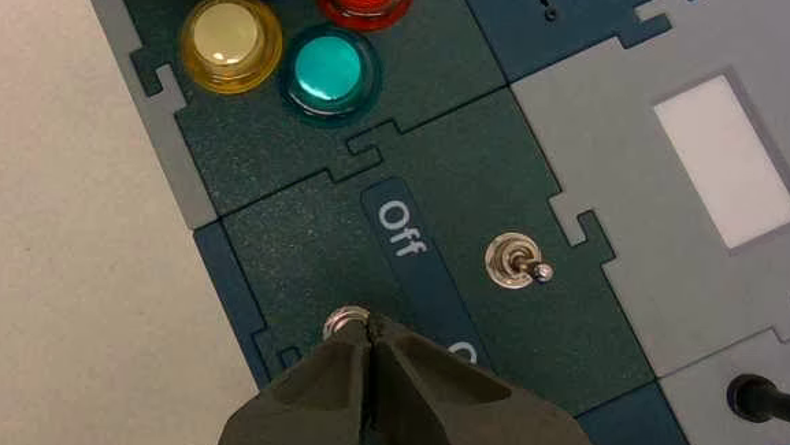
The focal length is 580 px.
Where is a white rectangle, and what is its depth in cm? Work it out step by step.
Location: (737, 181)
Opposite edges: (689, 89), (764, 232)
Span in pixels = √((764 − 689)² + (232 − 89)²) = 161 px
Real span ≈ 4.9 cm
Distance from the camera = focal length × real span ÷ span in pixels = 580 × 4.9 ÷ 161 = 17.7 cm
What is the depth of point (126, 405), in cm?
18.2
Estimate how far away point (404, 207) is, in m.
0.180
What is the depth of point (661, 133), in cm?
17.8
